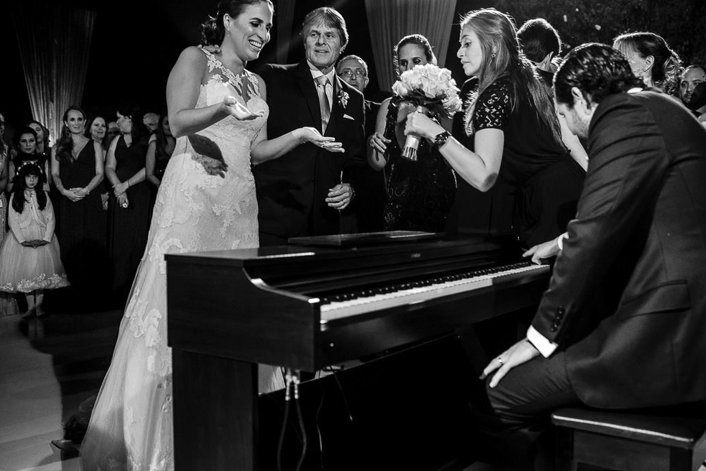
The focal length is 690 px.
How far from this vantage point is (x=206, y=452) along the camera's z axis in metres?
2.03

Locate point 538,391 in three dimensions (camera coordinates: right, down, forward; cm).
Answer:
(58, 48, 214)

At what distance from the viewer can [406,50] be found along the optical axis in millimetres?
4308

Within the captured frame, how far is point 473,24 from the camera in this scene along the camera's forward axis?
10.1 feet

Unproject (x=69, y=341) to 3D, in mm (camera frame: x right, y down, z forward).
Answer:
(-2519, 938, 6161)

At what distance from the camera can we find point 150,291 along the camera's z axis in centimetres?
291

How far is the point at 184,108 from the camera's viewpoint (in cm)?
295

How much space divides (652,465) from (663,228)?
2.16 feet

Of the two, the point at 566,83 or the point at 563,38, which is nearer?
the point at 566,83

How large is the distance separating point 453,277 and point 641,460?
86 cm

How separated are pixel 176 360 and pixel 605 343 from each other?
4.19 feet

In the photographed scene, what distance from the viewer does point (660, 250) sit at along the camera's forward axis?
1934 mm

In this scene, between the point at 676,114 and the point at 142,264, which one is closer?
the point at 676,114

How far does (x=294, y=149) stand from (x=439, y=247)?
60.5 inches

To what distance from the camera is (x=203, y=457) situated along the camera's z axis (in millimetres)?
2042

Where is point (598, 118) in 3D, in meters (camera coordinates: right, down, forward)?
(0.73, -0.34, 2.03)

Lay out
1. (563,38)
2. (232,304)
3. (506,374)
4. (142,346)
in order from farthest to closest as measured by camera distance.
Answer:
(563,38), (142,346), (506,374), (232,304)

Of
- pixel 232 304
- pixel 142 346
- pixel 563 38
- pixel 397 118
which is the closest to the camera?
pixel 232 304

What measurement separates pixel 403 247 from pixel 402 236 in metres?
0.26

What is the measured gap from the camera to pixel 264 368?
313 centimetres

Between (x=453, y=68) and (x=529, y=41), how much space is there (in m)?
5.13

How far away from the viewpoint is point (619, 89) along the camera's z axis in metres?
2.11
